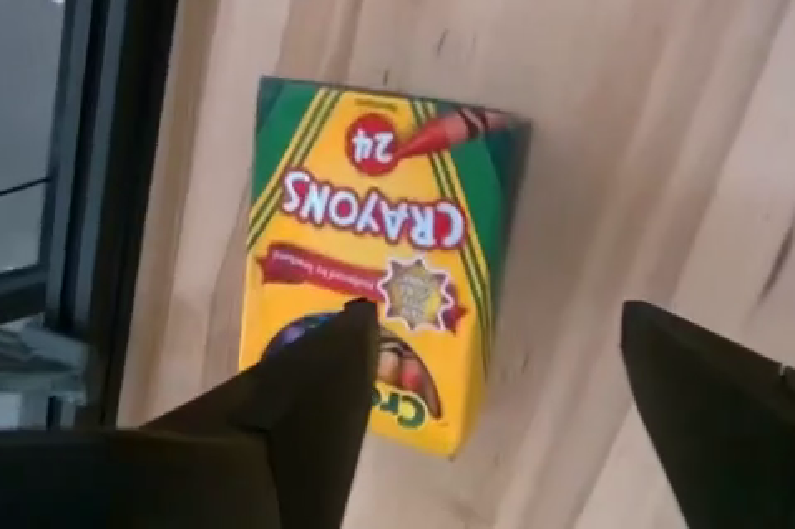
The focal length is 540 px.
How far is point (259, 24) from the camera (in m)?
0.178
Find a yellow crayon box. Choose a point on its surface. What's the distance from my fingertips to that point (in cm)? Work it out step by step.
Where the fingertips would meet: at (505, 329), depth ≈ 11.0 cm
Yellow crayon box: at (387, 173), depth ≈ 14.3 cm
Ahead = object depth - fingertip depth = 14.3 - 11.0 = 3.3 cm
Right of the fingertips ≈ -2.8 cm
Down from the fingertips ≈ -3.6 cm
Distance = √(ahead² + right² + down²) = √(3.3² + (-2.8)² + (-3.6)²) = 5.6 cm
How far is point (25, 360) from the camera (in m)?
0.190
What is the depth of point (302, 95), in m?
0.148
